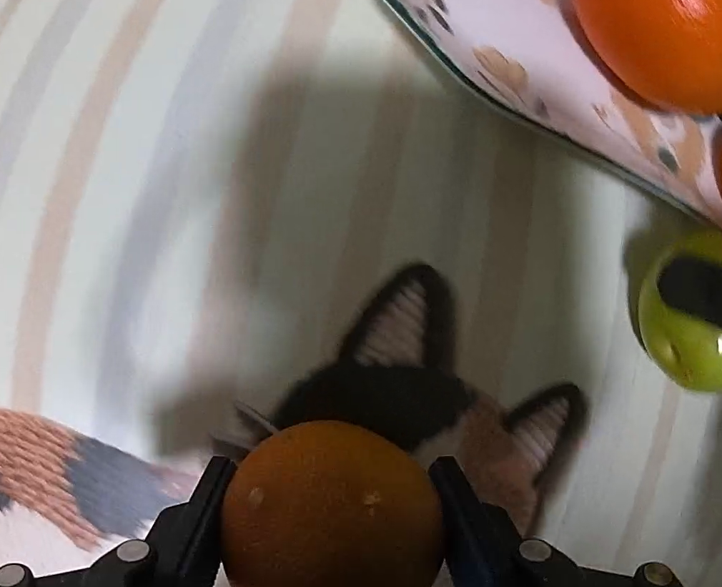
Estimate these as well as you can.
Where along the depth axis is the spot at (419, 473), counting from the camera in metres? approximately 0.090 metres
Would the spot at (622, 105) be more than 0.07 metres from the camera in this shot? yes
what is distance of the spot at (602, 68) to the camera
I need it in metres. approximately 0.144 metres
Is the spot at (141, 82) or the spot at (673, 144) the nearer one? the spot at (141, 82)
